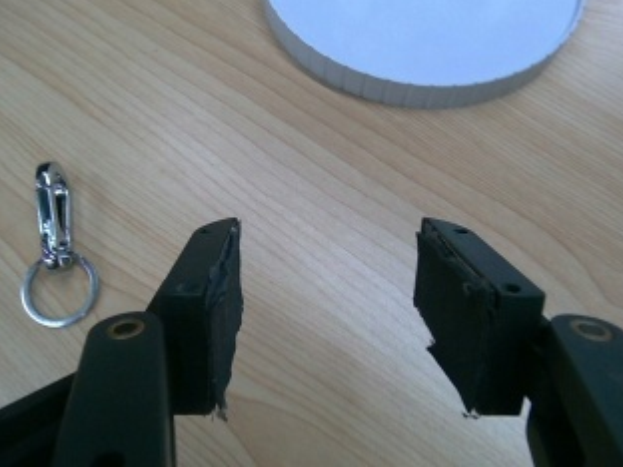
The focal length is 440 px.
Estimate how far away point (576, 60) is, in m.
0.22
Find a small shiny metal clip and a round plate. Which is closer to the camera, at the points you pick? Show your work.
Small shiny metal clip: at (54, 200), depth ≈ 17.0 cm
Round plate: at (412, 46), depth ≈ 20.7 cm
Comparison: 17.0 < 20.7
Answer: small shiny metal clip
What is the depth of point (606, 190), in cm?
19.1
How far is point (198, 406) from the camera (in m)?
0.08
